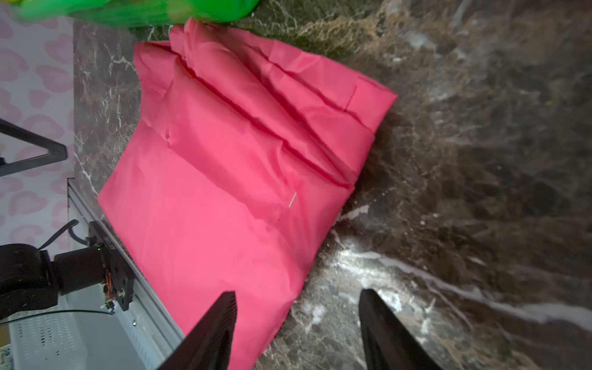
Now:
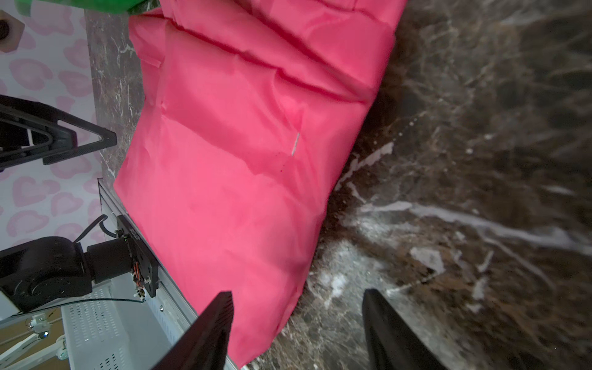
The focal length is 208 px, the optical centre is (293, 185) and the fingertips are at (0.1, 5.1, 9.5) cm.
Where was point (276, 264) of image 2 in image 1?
[267, 296]
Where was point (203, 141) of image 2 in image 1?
[207, 180]
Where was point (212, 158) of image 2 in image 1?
[214, 197]
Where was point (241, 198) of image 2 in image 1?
[241, 236]
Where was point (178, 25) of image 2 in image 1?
[188, 67]
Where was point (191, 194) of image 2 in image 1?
[188, 224]
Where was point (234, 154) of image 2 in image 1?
[237, 198]
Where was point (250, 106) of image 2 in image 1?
[257, 163]
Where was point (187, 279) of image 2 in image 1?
[178, 300]
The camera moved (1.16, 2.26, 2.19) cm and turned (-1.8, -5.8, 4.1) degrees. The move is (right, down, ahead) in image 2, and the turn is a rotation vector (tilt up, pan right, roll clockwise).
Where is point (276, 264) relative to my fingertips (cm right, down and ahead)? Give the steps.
Same point in image 1: (267, 296)
Lens distortion: small, but non-square pixels can throw off triangulation
Depth by eye ≈ 11.5 cm
Right of the camera ≈ -0.9 cm
Down from the camera ≈ 4.1 cm
Offset = (right, down, depth) - fingertips = (-0.9, 4.1, 11.5) - (0.1, 5.1, 9.5) = (-1.0, -1.0, 2.0) cm
Between the fingers? no
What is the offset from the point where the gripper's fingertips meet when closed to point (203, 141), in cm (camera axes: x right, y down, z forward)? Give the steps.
Same point in image 1: (207, 180)
Lens distortion: small
Without the rotation = (207, 180) rotated by (1.8, 5.8, -4.1) degrees = (230, 179)
Shift in y = 179 - 141 = 38 px
Pixels from centre = 179 - 185 = -6 px
Depth = (focal length × move down - pixels from centre × move ahead) / shift = (208 × 2.26 - (-6) × 2.19) / 38 = (470.08 - (-13.14)) / 38 = 483.22 / 38 = 12.7 cm
Right of the camera ≈ -5.5 cm
Down from the camera ≈ -2.5 cm
Offset = (right, down, depth) - fingertips = (-5.5, -2.5, 12.7) - (0.1, 5.1, 9.5) = (-5.6, -7.6, 3.2) cm
Between the fingers? no
